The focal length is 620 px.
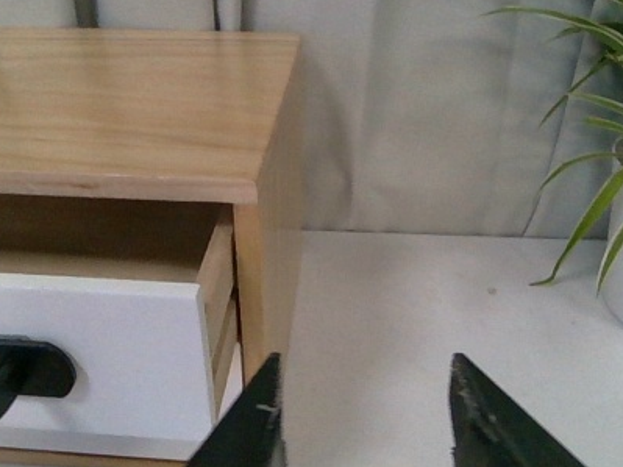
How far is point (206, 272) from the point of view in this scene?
0.258 meters

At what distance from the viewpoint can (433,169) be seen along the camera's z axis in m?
0.590

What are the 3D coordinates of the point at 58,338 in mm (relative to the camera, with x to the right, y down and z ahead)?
(-97, 40, 236)

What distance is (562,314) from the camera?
0.531 metres

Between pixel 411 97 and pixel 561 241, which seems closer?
pixel 411 97

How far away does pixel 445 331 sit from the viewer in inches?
20.16

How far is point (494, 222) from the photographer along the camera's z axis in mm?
623

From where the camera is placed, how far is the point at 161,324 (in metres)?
0.229

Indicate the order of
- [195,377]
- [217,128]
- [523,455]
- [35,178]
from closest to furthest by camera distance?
[523,455] < [195,377] < [35,178] < [217,128]

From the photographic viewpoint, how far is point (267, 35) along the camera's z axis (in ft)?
1.645

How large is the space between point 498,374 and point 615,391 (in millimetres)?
84

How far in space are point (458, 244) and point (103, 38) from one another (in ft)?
1.233

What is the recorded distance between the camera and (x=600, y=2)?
0.478 meters

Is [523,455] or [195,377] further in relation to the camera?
[195,377]

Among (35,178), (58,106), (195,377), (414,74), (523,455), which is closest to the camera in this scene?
(523,455)

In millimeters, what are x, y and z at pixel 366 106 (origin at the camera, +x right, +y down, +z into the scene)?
(48, -113, 554)

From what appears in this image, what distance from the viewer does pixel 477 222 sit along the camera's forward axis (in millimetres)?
625

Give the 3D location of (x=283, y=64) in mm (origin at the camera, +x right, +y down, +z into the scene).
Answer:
(-20, -117, 430)

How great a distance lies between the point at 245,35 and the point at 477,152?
23.6 centimetres

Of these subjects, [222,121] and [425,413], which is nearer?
[222,121]

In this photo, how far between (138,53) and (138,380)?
0.932 feet

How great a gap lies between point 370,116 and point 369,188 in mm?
77

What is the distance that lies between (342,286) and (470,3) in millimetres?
263
